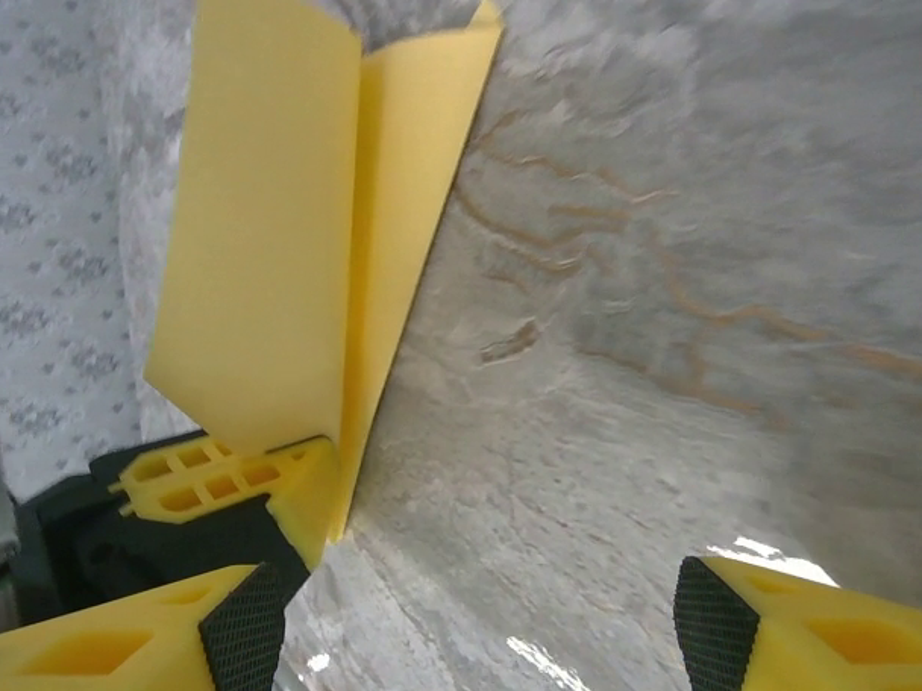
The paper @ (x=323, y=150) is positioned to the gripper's left.
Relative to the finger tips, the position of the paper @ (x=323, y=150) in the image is higher.
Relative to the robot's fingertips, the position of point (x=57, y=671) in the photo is lower.
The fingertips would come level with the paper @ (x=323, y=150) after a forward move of 10.6cm.
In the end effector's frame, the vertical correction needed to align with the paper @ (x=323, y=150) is 5.6cm up.
